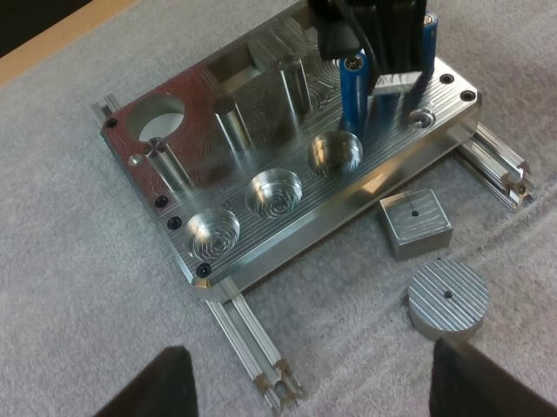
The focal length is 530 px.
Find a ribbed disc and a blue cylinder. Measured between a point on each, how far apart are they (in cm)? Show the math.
Ribbed disc: at (447, 293), depth ~ 34.5 cm
Blue cylinder: at (354, 67), depth ~ 34.8 cm
Offset across the image ~ 16.0 cm
Depth offset = 34.8 - 34.5 = 0.3 cm
Total distance = sqrt(offset across the image**2 + depth offset**2) = sqrt(16.0**2 + 0.3**2) = 16.0 cm
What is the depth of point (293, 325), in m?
0.383
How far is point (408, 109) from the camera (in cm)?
38.5
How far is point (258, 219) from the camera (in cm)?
36.5
